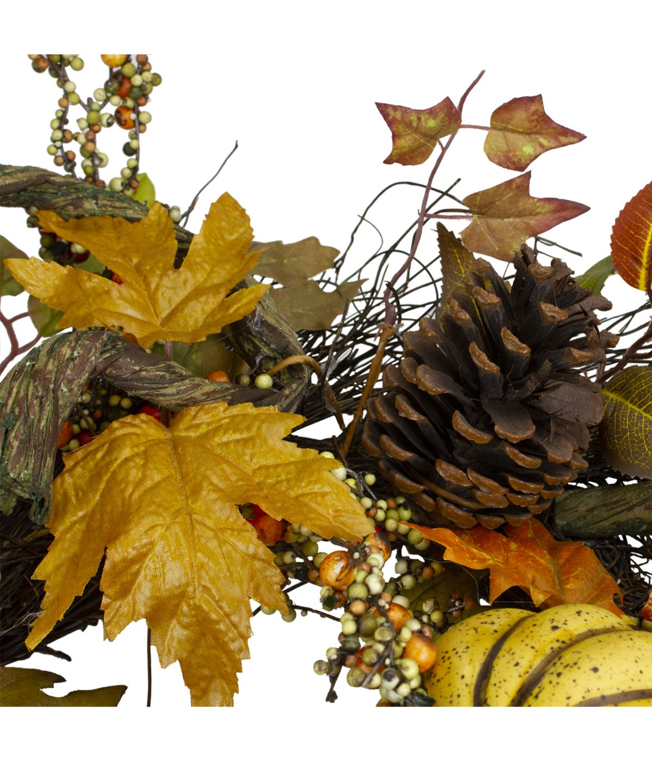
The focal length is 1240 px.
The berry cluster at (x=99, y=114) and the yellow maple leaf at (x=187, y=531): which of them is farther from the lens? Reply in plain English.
That would be the berry cluster.
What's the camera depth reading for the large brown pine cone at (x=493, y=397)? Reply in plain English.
Maybe 31.7 centimetres.
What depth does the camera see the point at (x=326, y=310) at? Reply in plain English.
That's 36.6 centimetres.
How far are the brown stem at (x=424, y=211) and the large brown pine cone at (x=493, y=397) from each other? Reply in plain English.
Roughly 6.5 centimetres.
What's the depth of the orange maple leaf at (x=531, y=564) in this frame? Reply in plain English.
The camera is 32.4 centimetres from the orange maple leaf at (x=531, y=564).
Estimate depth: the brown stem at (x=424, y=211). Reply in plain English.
Looks like 35.3 centimetres.
